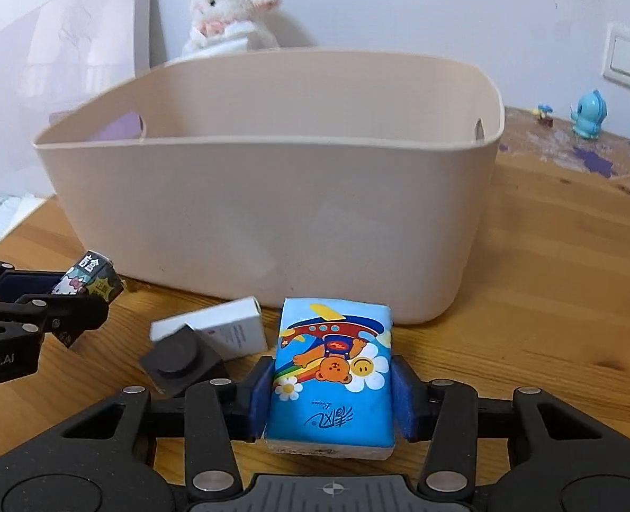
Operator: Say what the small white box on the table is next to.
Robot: The small white box is next to a black object, in front of the large beige bin.
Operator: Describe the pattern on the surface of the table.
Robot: The table has a brown wood-grain pattern.
Operator: Camera-wise, the spot at pixel column 258, row 267 or the tissue pack @ column 332, row 380, which is closer? Answer in a sentence.
Robot: For the spot at pixel column 258, row 267 versus the tissue pack @ column 332, row 380, closer to the camera is the tissue pack @ column 332, row 380.
Operator: I want to know how far the spot at pixel column 571, row 341 is from the camera. A rough figure will do. Answer in a sentence.
Robot: The spot at pixel column 571, row 341 lies at roughly 0.21 meters from the camera.
Operator: I need to know if the spot at pixel column 616, row 42 is closer than 0.89 meters to the camera. (yes/no)
Robot: Yes
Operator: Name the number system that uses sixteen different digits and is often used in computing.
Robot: hexadecimal
Operator: In this picture, how far from the camera is the spot at pixel column 407, row 210? A rough figure will do. Answer in a sentence.
Robot: By my estimate, the spot at pixel column 407, row 210 is 0.16 meters from the camera.
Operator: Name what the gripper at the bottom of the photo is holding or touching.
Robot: a blue packet with a cartoon bear
